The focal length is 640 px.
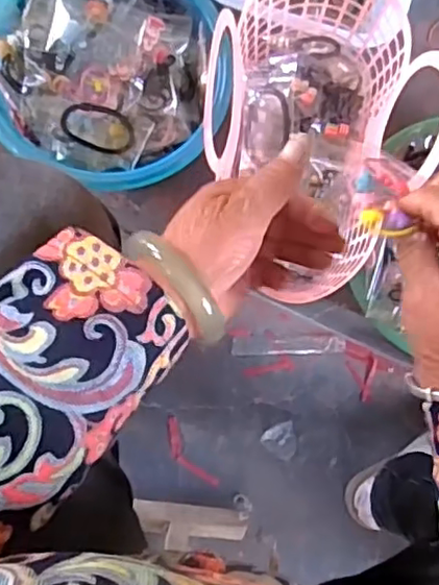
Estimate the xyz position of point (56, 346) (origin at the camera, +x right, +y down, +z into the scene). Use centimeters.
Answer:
(-7.7, 2.7, 31.8)

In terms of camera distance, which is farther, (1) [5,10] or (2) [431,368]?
(1) [5,10]

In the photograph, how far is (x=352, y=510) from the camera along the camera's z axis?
0.79 m

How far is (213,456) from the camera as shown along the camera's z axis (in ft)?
2.67

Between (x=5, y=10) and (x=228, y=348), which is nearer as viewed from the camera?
(x=5, y=10)

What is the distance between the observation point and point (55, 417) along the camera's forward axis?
1.031 ft

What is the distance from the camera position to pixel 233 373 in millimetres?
831

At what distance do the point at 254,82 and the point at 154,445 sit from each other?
1.501ft

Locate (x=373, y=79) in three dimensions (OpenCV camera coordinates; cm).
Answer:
(14.3, -19.3, 58.8)

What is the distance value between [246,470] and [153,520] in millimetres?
129

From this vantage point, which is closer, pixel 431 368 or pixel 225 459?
pixel 431 368

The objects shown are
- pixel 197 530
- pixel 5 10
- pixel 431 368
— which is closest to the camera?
pixel 431 368

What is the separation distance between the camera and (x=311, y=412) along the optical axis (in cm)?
83.0

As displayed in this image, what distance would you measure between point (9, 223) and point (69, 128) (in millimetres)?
265

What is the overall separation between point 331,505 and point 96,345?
589mm

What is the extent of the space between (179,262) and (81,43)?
333mm

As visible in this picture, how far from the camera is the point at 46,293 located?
0.34 meters

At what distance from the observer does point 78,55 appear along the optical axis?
601 mm

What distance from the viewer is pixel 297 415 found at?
82.8 centimetres

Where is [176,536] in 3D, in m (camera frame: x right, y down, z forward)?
(-0.050, 0.295, 0.767)

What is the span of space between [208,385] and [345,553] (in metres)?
0.28

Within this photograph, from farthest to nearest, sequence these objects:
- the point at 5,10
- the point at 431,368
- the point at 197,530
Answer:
the point at 197,530
the point at 5,10
the point at 431,368

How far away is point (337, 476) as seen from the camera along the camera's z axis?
2.678 ft
